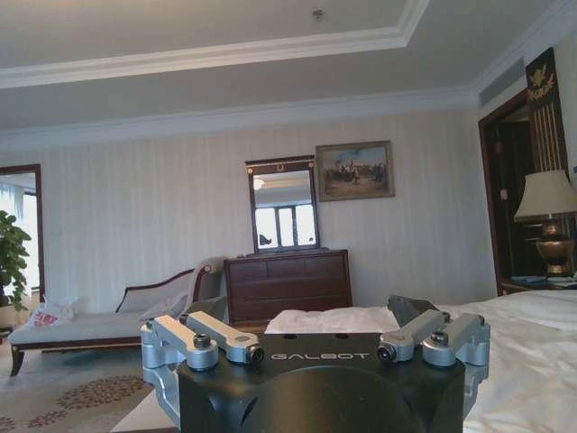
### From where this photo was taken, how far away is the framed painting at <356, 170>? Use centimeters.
Around 377.0 cm

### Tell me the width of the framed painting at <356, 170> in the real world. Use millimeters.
Around 792 mm

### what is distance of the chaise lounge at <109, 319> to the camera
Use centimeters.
Around 327.5 cm

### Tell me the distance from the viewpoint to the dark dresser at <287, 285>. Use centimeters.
Around 326.9 cm

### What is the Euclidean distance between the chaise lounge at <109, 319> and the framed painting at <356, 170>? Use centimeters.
Around 282.4 cm

